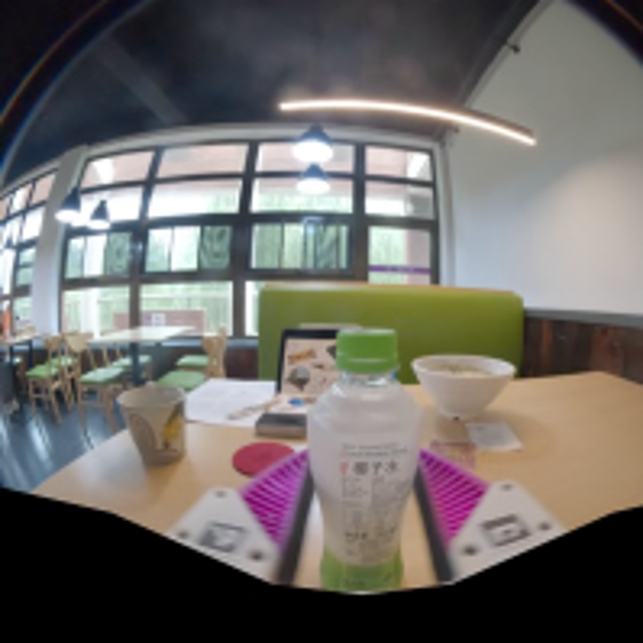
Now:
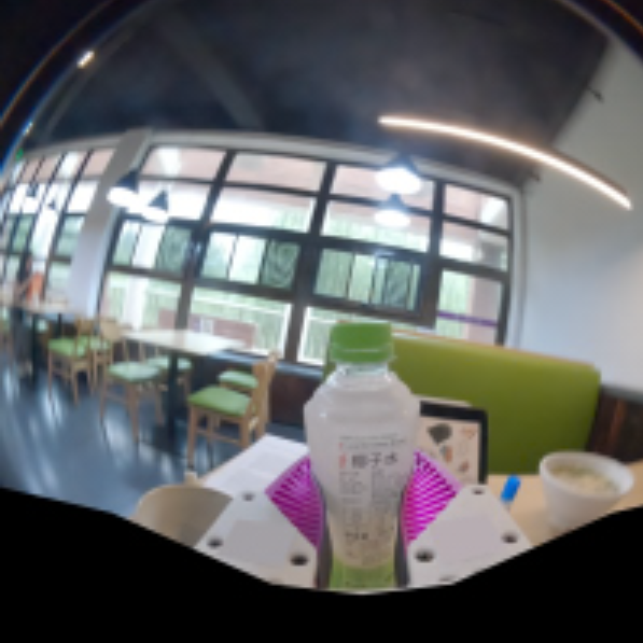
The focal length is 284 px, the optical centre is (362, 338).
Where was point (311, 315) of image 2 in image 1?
[252, 289]
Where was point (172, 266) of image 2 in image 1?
[119, 269]
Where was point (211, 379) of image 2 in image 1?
[170, 366]
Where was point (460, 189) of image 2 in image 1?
[381, 148]
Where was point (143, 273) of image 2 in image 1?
[94, 282]
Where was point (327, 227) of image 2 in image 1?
[258, 204]
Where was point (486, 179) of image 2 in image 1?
[405, 137]
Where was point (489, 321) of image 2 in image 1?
[422, 268]
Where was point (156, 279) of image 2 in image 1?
[106, 285]
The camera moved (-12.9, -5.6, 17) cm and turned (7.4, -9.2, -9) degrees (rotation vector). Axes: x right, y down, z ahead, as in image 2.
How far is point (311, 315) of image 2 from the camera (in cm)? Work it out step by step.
In image 1: (252, 289)
Lens distortion: too large to triangulate
Depth ≈ 301.7 cm
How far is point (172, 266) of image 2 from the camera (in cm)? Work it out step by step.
In image 1: (119, 269)
Lens distortion: too large to triangulate
Depth ≈ 274.0 cm
